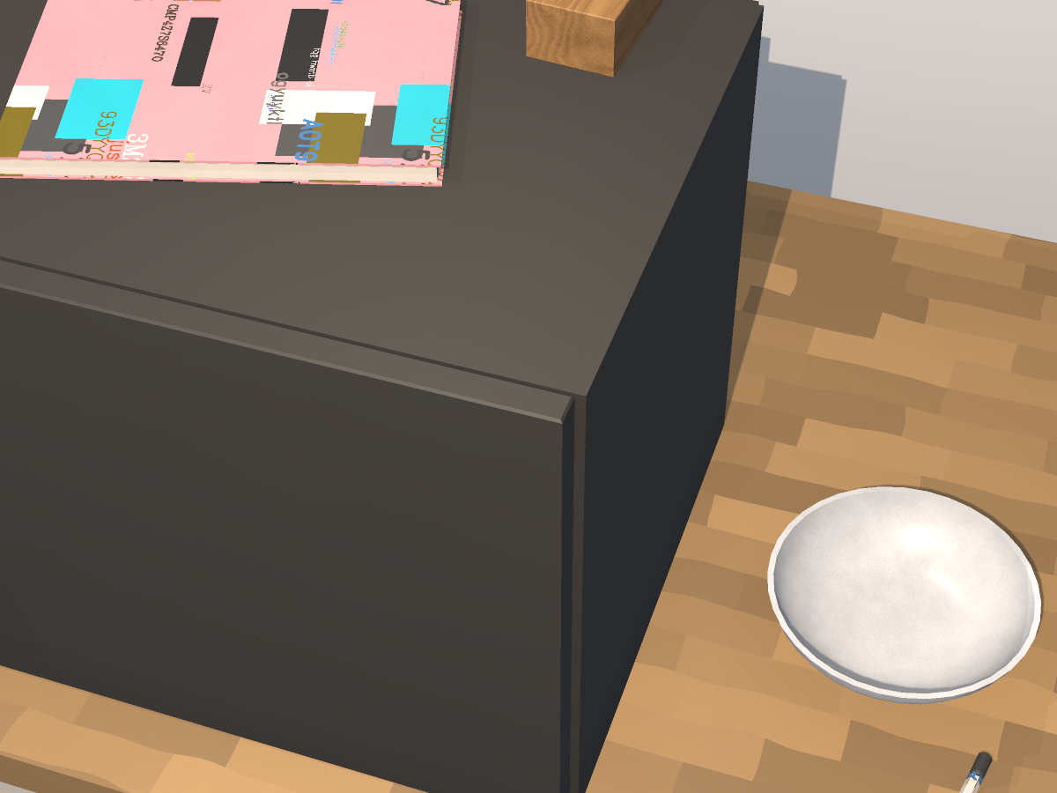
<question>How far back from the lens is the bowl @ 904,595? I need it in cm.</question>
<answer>I'd say 95.4cm.</answer>
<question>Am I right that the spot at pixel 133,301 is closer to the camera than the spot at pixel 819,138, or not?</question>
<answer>Yes</answer>
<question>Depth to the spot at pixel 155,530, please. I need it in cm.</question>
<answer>It's about 80.1cm away.</answer>
